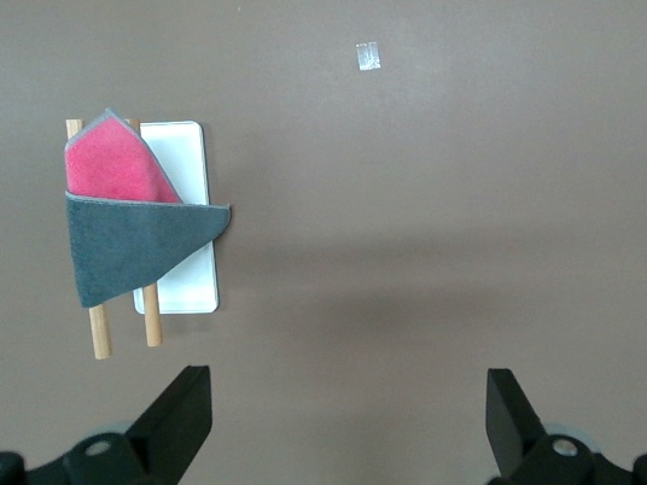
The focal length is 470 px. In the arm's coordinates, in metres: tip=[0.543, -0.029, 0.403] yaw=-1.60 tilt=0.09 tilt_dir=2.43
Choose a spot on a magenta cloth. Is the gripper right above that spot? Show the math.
Magenta cloth: pixel (112, 164)
Where the gripper would land: (391, 198)
Gap right in the picture: about -0.266 m
Gap up in the picture: about 0.054 m
Picture right, in the arm's axes = (cos(yaw), sin(yaw)) = (cos(-1.60), sin(-1.60)) = (-0.029, -1.000)
Picture up, in the arm's axes = (-sin(yaw), cos(yaw)) = (1.000, -0.029)
Move = gap right * picture right + gap up * picture up = -0.266 * (-0.029, -1.000) + 0.054 * (1.000, -0.029) = (0.062, 0.264) m
Target = tip + move = (0.543, -0.029) + (0.062, 0.264) = (0.605, 0.235) m
Distance to move = sqrt(0.062^2 + 0.264^2) = 0.271 m
Lined up (within 0.02 m)? 0.271 >= 0.02, so no
